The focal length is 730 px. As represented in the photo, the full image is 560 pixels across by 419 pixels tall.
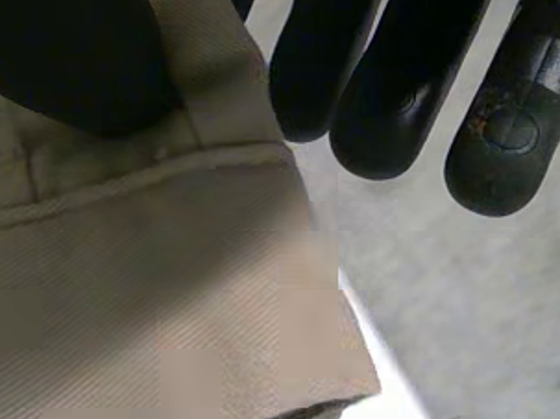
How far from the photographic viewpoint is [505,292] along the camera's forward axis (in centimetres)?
55.7

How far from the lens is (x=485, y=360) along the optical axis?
56.7 cm

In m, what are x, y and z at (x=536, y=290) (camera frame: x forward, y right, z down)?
(0.549, 0.193, 0.061)

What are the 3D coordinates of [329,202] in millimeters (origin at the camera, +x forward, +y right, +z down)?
(601, 41, -6)

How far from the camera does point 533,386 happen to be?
0.556 meters

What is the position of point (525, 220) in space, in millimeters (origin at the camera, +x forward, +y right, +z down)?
(548, 184, 8)

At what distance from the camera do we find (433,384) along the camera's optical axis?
0.583 m

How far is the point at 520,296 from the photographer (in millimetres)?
553

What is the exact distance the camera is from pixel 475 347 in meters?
0.569

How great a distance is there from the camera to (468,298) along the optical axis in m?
0.568

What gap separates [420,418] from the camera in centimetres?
56.5

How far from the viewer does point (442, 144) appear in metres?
0.566
